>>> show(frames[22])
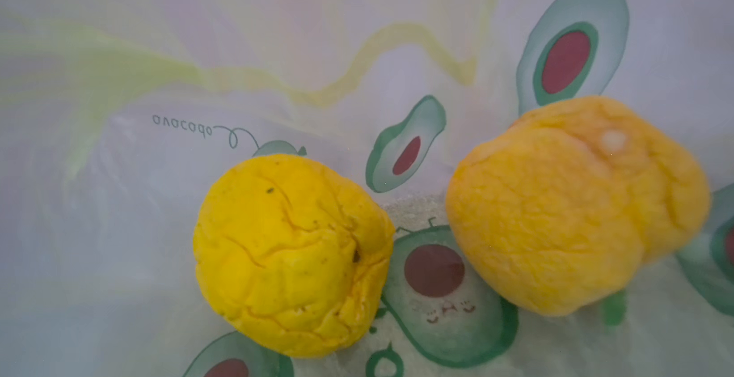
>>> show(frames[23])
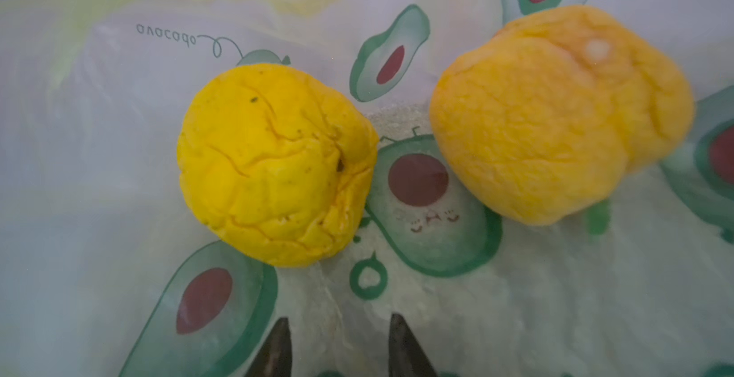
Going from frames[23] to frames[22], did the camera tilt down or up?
up
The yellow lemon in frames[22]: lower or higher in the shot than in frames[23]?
lower
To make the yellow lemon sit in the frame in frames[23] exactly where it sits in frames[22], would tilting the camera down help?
no
